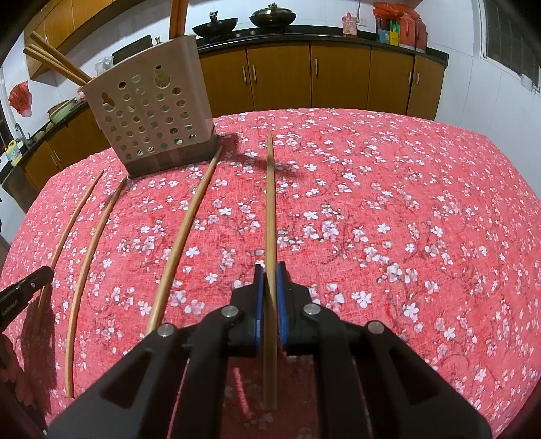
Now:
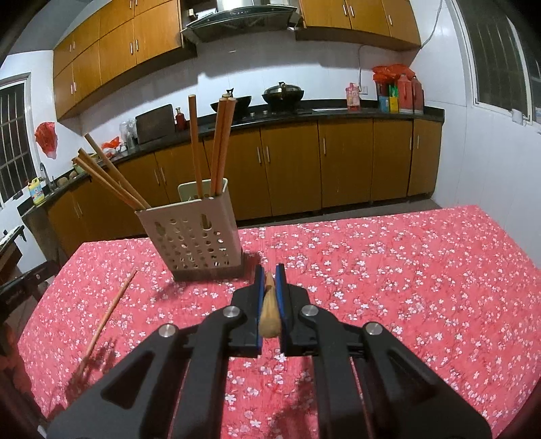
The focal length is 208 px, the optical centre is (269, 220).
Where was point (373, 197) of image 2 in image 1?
hidden
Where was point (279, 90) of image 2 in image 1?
[268, 12]
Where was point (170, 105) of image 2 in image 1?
[149, 36]
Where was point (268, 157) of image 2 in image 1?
[254, 75]
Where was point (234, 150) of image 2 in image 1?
[218, 69]
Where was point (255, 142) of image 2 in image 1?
[241, 61]
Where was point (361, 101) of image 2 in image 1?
[358, 32]
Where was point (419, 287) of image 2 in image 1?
[448, 186]
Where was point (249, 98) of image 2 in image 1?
[234, 20]
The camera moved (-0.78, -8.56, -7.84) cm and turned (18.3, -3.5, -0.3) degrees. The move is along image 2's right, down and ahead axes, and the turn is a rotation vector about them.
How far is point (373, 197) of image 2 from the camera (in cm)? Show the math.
Same point in image 1: hidden, so can't triangulate
Estimated depth: about 153.2 cm
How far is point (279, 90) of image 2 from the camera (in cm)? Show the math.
Same point in image 1: (268, 12)
Lens distortion: too large to triangulate
Estimated depth: about 129.3 cm
